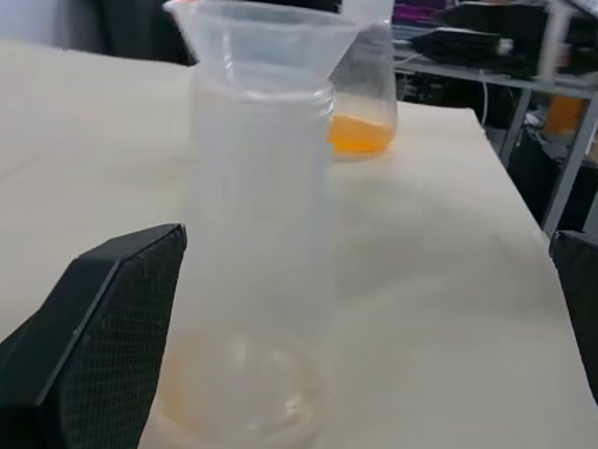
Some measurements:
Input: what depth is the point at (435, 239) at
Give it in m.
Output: 0.385 m.
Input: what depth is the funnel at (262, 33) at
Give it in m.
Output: 0.150 m.
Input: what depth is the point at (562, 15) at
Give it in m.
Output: 0.328 m.
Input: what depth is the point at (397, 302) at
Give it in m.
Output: 0.307 m.
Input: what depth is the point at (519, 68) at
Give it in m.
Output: 0.356 m.
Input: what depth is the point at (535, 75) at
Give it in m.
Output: 0.355 m.
